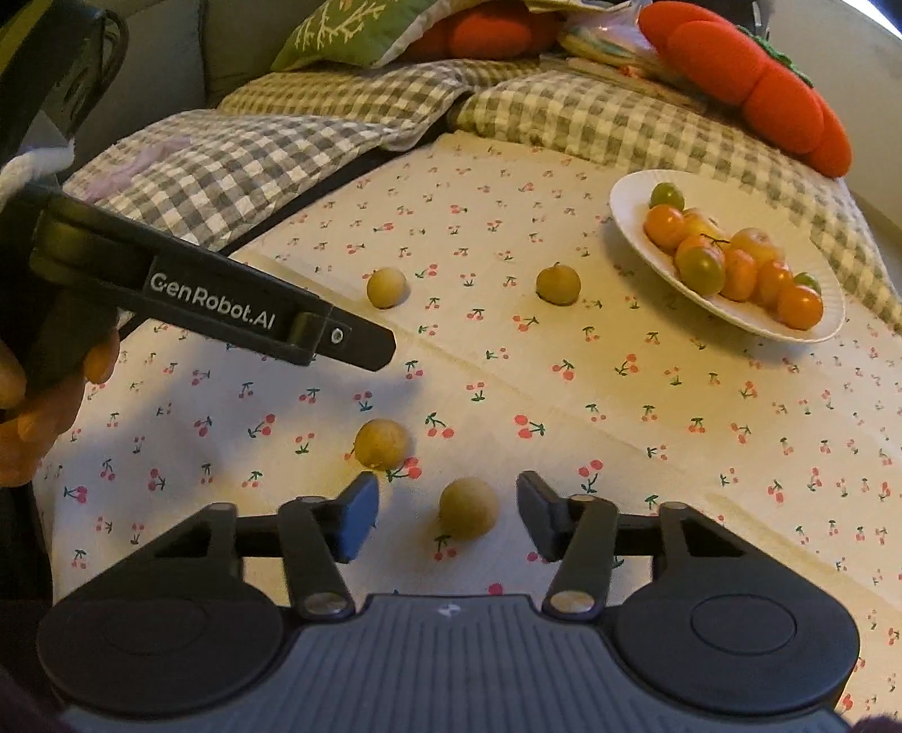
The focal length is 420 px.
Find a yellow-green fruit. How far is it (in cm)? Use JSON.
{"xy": [468, 505], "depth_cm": 17.4}
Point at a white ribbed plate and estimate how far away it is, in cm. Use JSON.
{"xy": [737, 210], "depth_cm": 29.4}
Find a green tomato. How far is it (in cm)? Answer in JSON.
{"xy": [668, 194], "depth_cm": 27.4}
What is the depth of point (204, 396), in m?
0.237
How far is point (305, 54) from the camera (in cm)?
50.9
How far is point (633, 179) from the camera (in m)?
0.300
